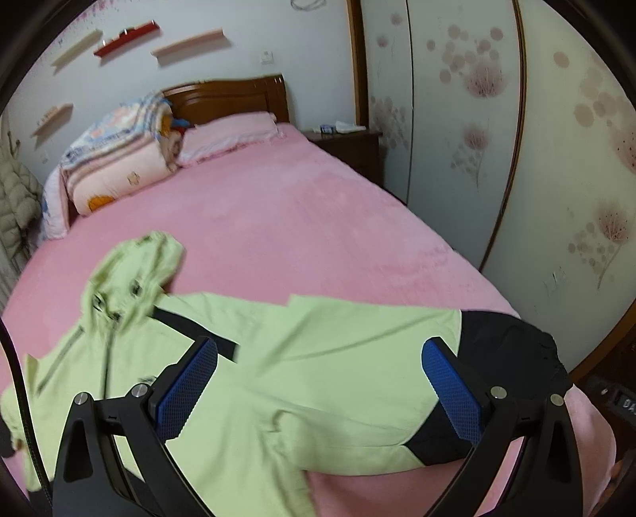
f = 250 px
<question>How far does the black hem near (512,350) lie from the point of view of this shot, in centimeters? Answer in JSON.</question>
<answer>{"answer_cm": 21.2}</answer>
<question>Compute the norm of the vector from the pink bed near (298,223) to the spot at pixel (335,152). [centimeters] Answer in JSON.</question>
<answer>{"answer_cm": 106.2}</answer>
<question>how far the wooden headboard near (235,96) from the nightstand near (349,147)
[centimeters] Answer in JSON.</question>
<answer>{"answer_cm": 81.5}</answer>
